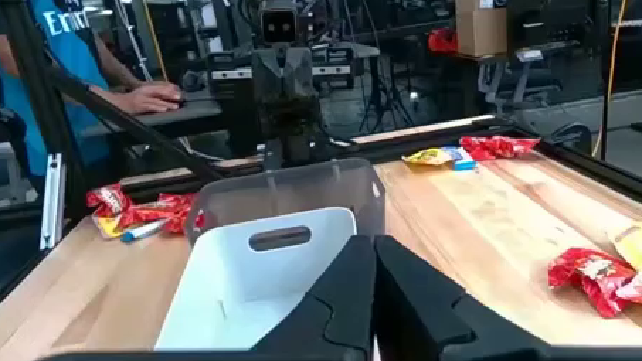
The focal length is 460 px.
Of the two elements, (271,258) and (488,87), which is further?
(488,87)

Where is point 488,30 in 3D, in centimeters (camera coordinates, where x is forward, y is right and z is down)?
(232.0, 86.2, -77.3)

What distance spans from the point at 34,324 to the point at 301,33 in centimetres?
44.0

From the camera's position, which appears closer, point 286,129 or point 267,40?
point 267,40

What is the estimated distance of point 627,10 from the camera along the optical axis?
2.484 meters

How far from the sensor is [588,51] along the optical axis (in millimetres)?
2378

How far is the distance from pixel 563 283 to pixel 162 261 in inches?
17.03

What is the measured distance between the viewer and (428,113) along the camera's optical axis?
3.800 m

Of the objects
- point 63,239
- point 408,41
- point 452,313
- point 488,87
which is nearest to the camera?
point 452,313

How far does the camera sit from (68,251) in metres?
0.629

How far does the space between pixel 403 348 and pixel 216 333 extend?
1.102 ft

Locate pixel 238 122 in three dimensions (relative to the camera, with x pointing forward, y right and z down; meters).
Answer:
(1.188, -0.210, -0.150)

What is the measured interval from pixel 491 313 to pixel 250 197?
1.626ft

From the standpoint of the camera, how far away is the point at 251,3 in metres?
0.618

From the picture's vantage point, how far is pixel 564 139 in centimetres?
67.1

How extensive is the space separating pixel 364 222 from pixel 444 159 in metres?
0.317

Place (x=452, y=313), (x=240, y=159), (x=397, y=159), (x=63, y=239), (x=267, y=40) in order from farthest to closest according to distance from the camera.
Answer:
(x=240, y=159) > (x=397, y=159) > (x=63, y=239) > (x=267, y=40) > (x=452, y=313)

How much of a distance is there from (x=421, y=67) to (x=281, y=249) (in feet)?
11.480

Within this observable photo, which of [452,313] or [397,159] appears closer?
[452,313]

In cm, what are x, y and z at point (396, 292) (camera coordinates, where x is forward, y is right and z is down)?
(7.8, 1.3, 1.9)

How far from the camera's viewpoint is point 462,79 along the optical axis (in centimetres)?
278.8

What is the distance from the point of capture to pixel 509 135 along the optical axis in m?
0.775

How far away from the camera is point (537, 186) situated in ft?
1.930
